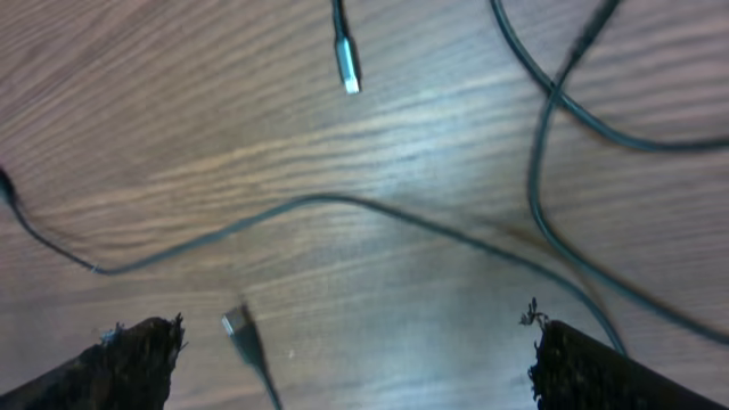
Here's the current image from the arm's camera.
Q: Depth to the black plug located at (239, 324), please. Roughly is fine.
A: 255 mm
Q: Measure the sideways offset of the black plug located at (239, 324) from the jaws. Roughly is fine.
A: 85 mm left
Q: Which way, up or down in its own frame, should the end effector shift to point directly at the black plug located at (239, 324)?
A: down
